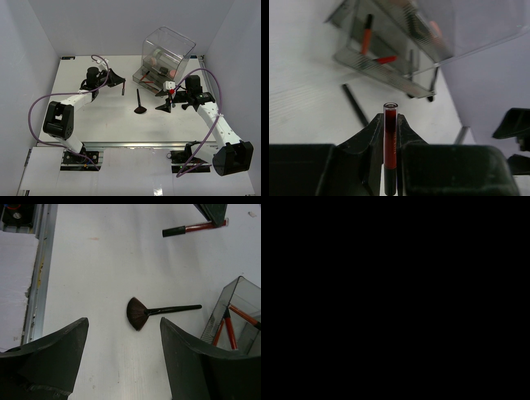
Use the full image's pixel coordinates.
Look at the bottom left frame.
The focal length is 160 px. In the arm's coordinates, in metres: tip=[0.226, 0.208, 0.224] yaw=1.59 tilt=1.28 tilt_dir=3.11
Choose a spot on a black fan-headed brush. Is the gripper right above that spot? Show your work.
Black fan-headed brush: at (141, 313)
Where the gripper would land: (109, 348)
Gap right in the picture ~ 0.064 m
Gap up in the picture ~ 0.077 m
Picture right, in the arm's axes = (cos(yaw), sin(yaw)) = (cos(1.59), sin(1.59)) = (-0.019, 1.000)
Picture up, in the arm's axes = (-sin(yaw), cos(yaw)) = (-1.000, -0.019)
Move = gap right * picture right + gap up * picture up = 0.064 * (-0.019, 1.000) + 0.077 * (-1.000, -0.019) = (-0.078, 0.063) m
New position = tip + move = (0.226, 0.208) + (-0.078, 0.063) = (0.148, 0.271) m
Distance to move = sqrt((-0.078)**2 + 0.063**2) = 0.100 m
Lined up (within 0.02 m)? 0.100 >= 0.02, so no
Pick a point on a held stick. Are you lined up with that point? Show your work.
Held stick: at (196, 228)
Where the gripper would land: (109, 348)
Gap right in the picture ~ 0.121 m
Gap up in the picture ~ 0.178 m
Picture right, in the arm's axes = (cos(yaw), sin(yaw)) = (cos(1.59), sin(1.59)) = (-0.019, 1.000)
Picture up, in the arm's axes = (-sin(yaw), cos(yaw)) = (-1.000, -0.019)
Move = gap right * picture right + gap up * picture up = 0.121 * (-0.019, 1.000) + 0.178 * (-1.000, -0.019) = (-0.180, 0.118) m
New position = tip + move = (0.226, 0.208) + (-0.180, 0.118) = (0.046, 0.326) m
Distance to move = sqrt((-0.180)**2 + 0.118**2) = 0.215 m
Lined up (within 0.02 m)? 0.215 >= 0.02, so no
